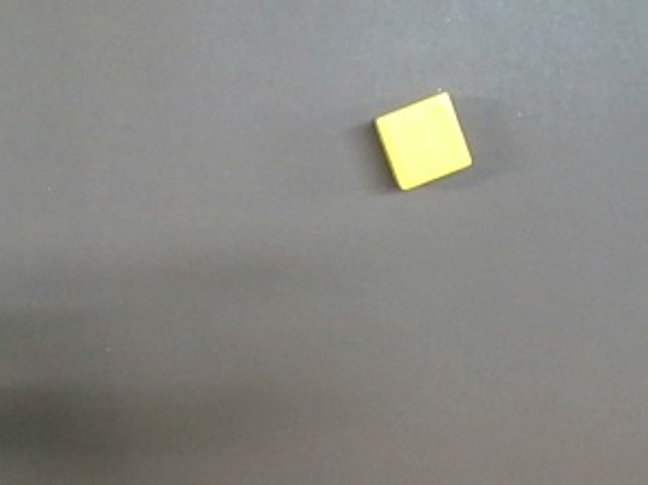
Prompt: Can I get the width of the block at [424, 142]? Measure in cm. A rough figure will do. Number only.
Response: 5

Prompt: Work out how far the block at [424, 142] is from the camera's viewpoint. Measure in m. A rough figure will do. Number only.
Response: 0.55

